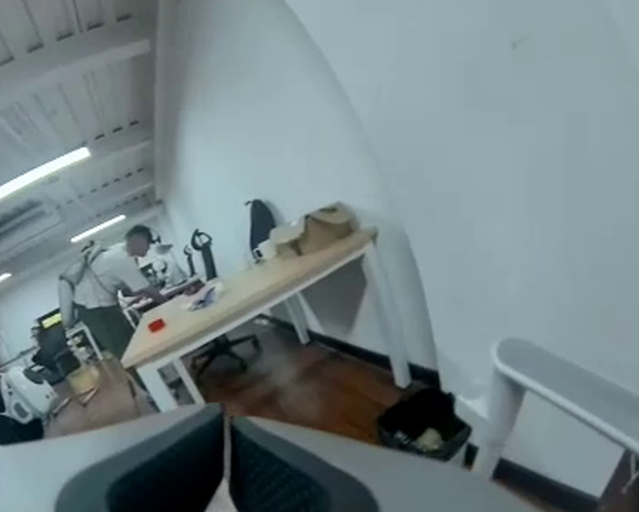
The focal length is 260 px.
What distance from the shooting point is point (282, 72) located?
1.023 m

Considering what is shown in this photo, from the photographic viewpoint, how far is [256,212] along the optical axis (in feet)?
5.377

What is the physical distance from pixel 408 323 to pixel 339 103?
91.8cm

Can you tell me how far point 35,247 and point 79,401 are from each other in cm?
292.7

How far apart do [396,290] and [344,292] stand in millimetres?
348

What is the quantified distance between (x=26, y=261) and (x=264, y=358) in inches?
175.57

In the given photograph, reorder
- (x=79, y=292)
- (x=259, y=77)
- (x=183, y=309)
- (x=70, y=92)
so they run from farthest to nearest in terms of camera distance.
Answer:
(x=70, y=92) > (x=79, y=292) > (x=259, y=77) > (x=183, y=309)

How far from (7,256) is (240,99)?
4.761 meters

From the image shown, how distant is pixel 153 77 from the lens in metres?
1.861

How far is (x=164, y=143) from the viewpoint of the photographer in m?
2.910

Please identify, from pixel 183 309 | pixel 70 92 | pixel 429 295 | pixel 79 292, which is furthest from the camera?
pixel 70 92

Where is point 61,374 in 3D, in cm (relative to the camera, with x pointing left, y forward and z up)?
(248.9, 161.4, -121.6)

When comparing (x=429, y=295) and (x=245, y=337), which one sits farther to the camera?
(x=245, y=337)

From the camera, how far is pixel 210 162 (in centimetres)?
203.9

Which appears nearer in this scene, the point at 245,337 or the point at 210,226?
the point at 245,337

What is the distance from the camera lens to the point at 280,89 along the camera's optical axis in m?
1.087

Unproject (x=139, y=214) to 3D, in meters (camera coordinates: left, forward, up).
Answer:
(3.198, 3.982, 0.833)

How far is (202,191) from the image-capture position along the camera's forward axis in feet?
8.428

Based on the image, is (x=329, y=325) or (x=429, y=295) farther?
(x=329, y=325)

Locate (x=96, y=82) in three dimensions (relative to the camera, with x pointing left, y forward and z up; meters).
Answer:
(2.042, 1.722, 1.849)

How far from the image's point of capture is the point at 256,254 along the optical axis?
4.801 ft

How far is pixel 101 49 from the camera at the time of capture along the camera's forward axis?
4.078 feet

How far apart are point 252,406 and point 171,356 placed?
0.948 m
